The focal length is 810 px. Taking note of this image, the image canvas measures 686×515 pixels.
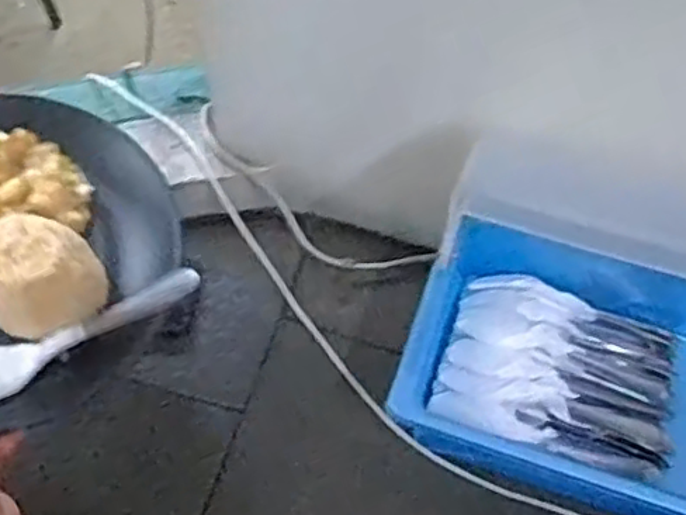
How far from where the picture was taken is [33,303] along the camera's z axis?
53.7 centimetres

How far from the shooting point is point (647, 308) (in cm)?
69.2

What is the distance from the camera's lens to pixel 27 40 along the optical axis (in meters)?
2.374

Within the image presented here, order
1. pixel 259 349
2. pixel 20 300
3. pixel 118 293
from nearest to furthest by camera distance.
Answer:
1. pixel 20 300
2. pixel 118 293
3. pixel 259 349

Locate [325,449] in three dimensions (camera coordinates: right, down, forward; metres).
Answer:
(-0.014, 0.152, 0.627)

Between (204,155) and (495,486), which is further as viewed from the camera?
(204,155)

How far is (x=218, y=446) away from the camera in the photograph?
24.44 inches

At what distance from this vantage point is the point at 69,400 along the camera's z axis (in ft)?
2.003

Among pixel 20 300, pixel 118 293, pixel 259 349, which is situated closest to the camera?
pixel 20 300

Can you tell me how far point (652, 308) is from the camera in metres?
0.692

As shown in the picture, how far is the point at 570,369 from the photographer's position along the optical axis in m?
0.643

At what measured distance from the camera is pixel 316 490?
2.007ft

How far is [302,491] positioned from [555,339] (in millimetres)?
232

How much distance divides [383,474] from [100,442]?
21.8 cm

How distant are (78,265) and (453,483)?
0.318 metres

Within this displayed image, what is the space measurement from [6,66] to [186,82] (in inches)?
71.12

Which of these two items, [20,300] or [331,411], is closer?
[20,300]

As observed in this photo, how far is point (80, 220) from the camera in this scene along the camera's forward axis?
61.2 centimetres

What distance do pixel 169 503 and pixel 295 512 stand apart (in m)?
0.096

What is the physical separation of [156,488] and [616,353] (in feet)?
1.269

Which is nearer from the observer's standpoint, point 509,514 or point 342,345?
point 509,514

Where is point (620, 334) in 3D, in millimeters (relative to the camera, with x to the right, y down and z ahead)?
(231, 65, 683)

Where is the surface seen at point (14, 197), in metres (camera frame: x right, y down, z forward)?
(-0.245, -0.044, 0.593)
